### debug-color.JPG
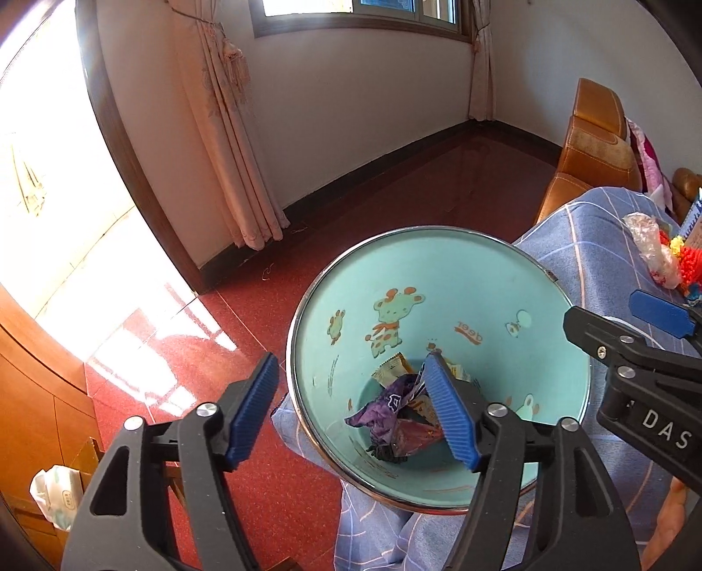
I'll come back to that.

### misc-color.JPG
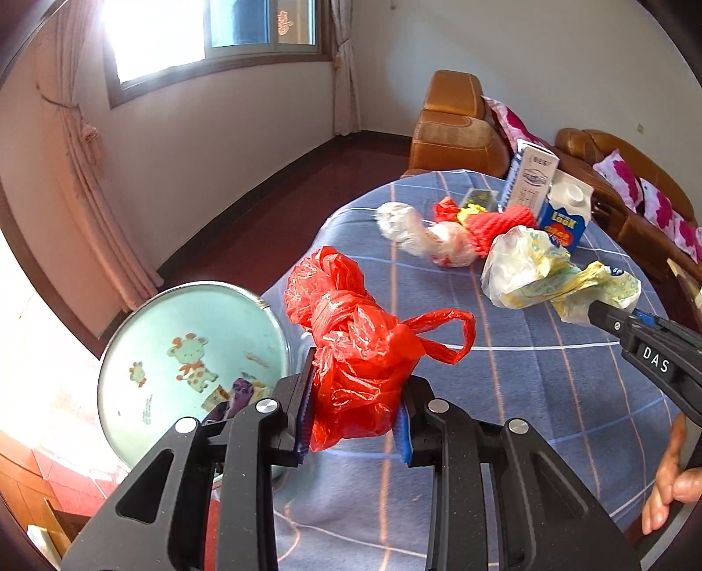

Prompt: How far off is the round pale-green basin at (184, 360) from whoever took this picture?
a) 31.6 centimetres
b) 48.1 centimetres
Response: a

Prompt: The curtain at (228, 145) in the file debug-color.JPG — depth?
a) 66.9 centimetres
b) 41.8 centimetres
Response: a

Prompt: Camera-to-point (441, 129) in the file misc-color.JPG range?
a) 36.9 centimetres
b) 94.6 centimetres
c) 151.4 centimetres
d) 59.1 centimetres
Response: b

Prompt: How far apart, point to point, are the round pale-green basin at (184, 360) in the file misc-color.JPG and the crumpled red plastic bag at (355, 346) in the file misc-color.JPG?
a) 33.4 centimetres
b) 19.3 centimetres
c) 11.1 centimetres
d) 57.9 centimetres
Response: a

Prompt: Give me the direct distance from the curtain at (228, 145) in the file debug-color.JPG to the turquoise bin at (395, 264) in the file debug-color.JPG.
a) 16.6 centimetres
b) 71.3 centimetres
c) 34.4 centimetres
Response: b

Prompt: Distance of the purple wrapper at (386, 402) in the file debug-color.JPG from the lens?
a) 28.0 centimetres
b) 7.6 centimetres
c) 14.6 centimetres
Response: a

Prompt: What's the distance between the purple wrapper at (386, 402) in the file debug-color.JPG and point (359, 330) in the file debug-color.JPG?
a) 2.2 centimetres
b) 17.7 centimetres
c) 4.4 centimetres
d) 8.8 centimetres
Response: d

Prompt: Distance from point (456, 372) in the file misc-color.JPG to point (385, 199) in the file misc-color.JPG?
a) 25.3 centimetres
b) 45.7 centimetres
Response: a

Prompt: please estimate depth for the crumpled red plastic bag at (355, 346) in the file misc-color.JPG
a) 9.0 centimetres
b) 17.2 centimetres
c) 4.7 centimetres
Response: a

